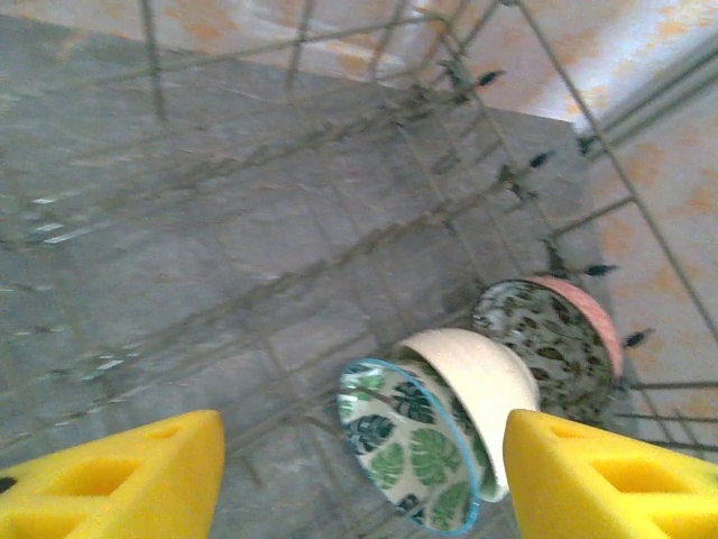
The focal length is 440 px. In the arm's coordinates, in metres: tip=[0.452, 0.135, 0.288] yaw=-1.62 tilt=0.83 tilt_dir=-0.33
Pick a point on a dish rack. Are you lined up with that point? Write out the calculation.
Dish rack: pixel (230, 227)
Spot straight below the gripper: (262, 422)
Gap right in the picture ≈ -0.038 m
Gap up in the picture ≈ 0.157 m
Picture right, in the arm's axes = (cos(yaw), sin(yaw)) = (cos(-1.62), sin(-1.62)) = (-0.049, -0.999)
Picture up, in the arm's axes = (-sin(yaw), cos(yaw)) = (0.999, -0.049)
Move = gap right × picture right + gap up × picture up = -0.038 × (-0.049, -0.999) + 0.157 × (0.999, -0.049) = (0.159, 0.030) m
Goal = tip + move = (0.452, 0.135) + (0.159, 0.030) = (0.611, 0.165) m
Distance to move = √(0.159² + 0.030²) = 0.162 m
Lined up (within 0.02 m)? 0.162 ≥ 0.02, so no
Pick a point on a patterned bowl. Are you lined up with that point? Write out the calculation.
Patterned bowl: pixel (524, 313)
Spot straight below the gripper: (262, 422)
Gap right in the picture ≈ 0.210 m
Gap up in the picture ≈ 0.087 m
Picture right, in the arm's axes = (cos(yaw), sin(yaw)) = (cos(-1.62), sin(-1.62)) = (-0.049, -0.999)
Picture up, in the arm's axes = (-sin(yaw), cos(yaw)) = (0.999, -0.049)
Move = gap right × picture right + gap up × picture up = 0.210 × (-0.049, -0.999) + 0.087 × (0.999, -0.049) = (0.077, -0.214) m
Goal = tip + move = (0.452, 0.135) + (0.077, -0.214) = (0.529, -0.079) m
Distance to move = √(0.077² + (-0.214)²) = 0.227 m
Lined up (within 0.02 m)? 0.227 ≥ 0.02, so no
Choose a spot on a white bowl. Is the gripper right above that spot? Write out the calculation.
White bowl: pixel (489, 378)
Spot straight below the gripper: (262, 422)
Gap right in the picture ≈ 0.119 m
Gap up in the picture ≈ 0.024 m
Picture right, in the arm's axes = (cos(yaw), sin(yaw)) = (cos(-1.62), sin(-1.62)) = (-0.049, -0.999)
Picture up, in the arm's axes = (-sin(yaw), cos(yaw)) = (0.999, -0.049)
Move = gap right × picture right + gap up × picture up = 0.119 × (-0.049, -0.999) + 0.024 × (0.999, -0.049) = (0.018, -0.120) m
Goal = tip + move = (0.452, 0.135) + (0.018, -0.120) = (0.470, 0.015) m
Distance to move = √(0.018² + (-0.120)²) = 0.121 m
Lined up (within 0.02 m)? 0.121 ≥ 0.02, so no
